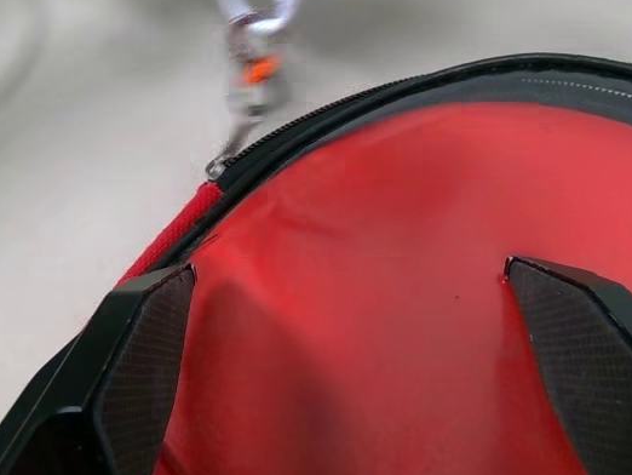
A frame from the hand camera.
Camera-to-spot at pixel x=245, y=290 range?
4.1 inches.
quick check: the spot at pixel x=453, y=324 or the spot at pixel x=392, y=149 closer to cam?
The spot at pixel x=453, y=324.
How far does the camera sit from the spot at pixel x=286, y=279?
4.2 inches.
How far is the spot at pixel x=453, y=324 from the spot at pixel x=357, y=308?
0.8 inches.
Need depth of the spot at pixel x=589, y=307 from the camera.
2.9 inches.
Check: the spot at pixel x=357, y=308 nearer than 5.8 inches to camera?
Yes.
